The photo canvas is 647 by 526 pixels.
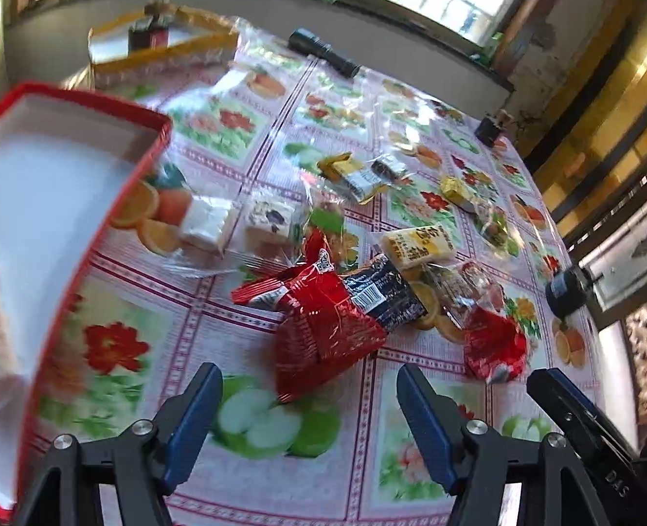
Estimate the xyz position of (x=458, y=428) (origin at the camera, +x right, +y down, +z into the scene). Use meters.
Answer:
(0.040, 0.047, 0.071)

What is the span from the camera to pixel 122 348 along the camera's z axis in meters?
0.14

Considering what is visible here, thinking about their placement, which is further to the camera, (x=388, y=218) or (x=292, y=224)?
(x=388, y=218)

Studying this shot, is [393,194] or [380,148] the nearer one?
[393,194]

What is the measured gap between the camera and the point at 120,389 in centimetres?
13.0

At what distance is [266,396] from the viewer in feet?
0.53

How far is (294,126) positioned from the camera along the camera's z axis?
0.32m

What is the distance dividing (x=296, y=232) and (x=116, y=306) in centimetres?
13.6

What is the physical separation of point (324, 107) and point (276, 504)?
1.424ft

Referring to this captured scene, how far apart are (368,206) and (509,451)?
248 millimetres

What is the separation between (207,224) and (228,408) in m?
0.12

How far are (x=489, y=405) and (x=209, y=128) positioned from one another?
1.171 ft

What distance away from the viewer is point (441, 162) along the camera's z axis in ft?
1.31

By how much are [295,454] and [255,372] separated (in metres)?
0.06

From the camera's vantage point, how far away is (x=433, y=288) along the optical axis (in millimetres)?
254

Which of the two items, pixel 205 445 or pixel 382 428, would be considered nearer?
pixel 205 445

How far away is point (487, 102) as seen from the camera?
3.707 feet

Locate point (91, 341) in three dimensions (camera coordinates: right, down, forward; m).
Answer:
(-0.136, 0.043, 0.132)

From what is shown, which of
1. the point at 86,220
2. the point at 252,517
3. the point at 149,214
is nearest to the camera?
the point at 252,517

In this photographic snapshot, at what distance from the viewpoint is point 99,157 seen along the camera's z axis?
17.4 centimetres

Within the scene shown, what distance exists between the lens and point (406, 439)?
0.17 meters

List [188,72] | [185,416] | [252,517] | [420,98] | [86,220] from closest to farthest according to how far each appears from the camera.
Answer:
1. [185,416]
2. [252,517]
3. [86,220]
4. [188,72]
5. [420,98]

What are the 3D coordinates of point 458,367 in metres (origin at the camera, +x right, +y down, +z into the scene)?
(0.112, 0.083, 0.218)
